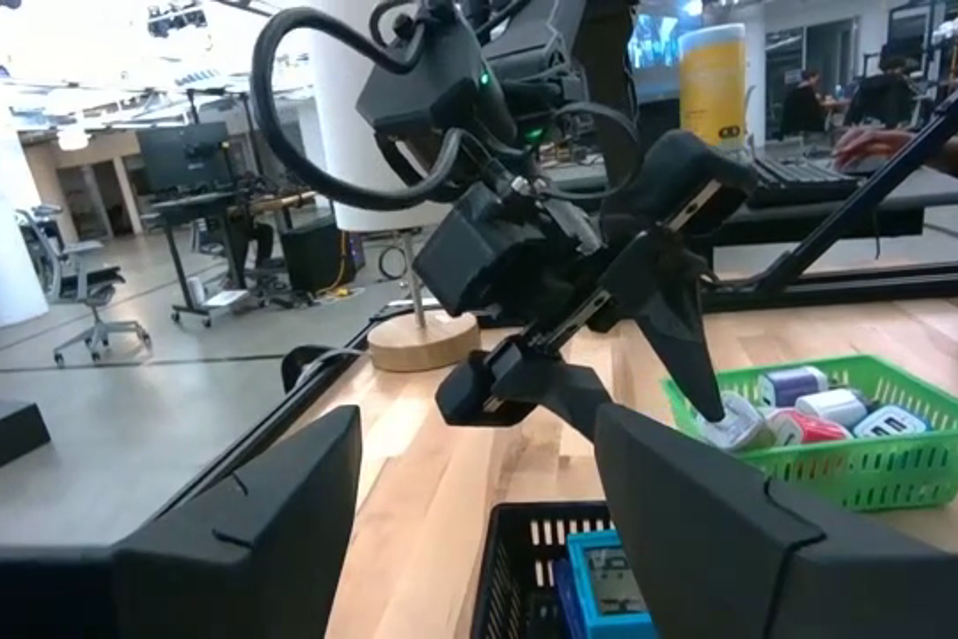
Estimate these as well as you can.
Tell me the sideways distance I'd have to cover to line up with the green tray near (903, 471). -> Centering the tool tip on the green tray near (903, 471) calls for a sideways translation of 25.7 cm right.
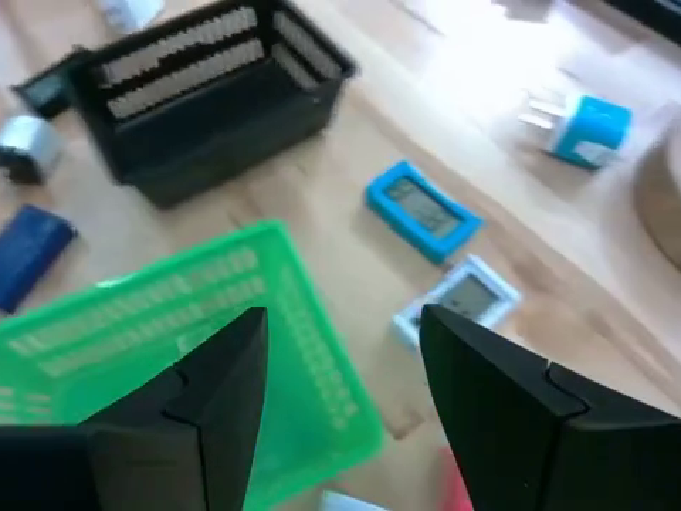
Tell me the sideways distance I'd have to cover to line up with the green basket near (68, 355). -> Centering the tool tip on the green basket near (68, 355) calls for a sideways translation of 12.9 cm left.
